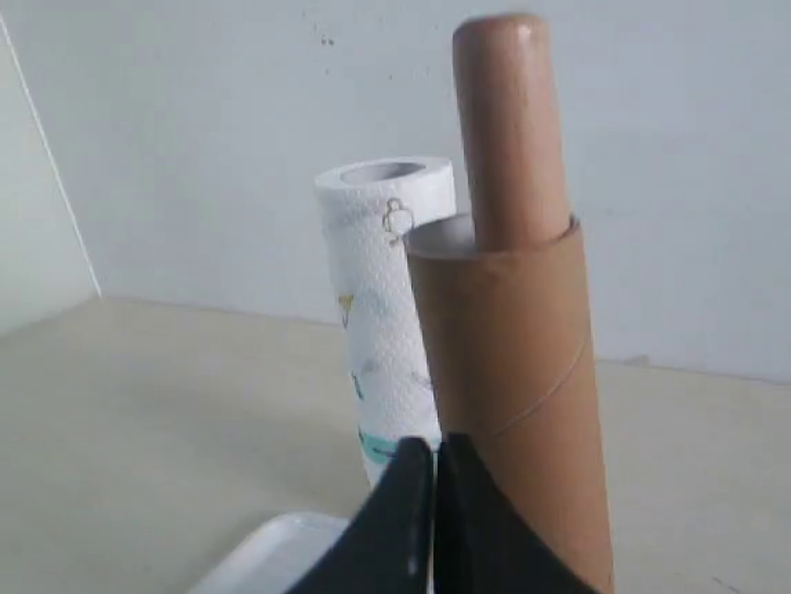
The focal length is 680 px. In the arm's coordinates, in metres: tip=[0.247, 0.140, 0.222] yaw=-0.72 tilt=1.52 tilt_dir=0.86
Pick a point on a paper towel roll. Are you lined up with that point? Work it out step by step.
Paper towel roll: pixel (373, 200)
Spot straight below the gripper: below the image
Error right in the image ~ -0.038 m
Error up in the image ~ 0.280 m
Image right, in the arm's axes = (cos(yaw), sin(yaw)) = (cos(-0.72), sin(-0.72)) = (0.752, -0.659)
Image up, in the arm's axes = (-sin(yaw), cos(yaw)) = (0.659, 0.752)
Move = error right * image right + error up * image up = -0.038 * (0.752, -0.659) + 0.280 * (0.659, 0.752) = (0.156, 0.236) m
Target = tip + move = (0.247, 0.140) + (0.156, 0.236) = (0.403, 0.376) m
Distance to move = sqrt(0.156**2 + 0.236**2) = 0.283 m
Lined up (within 0.02 m)? 0.283 >= 0.02, so no
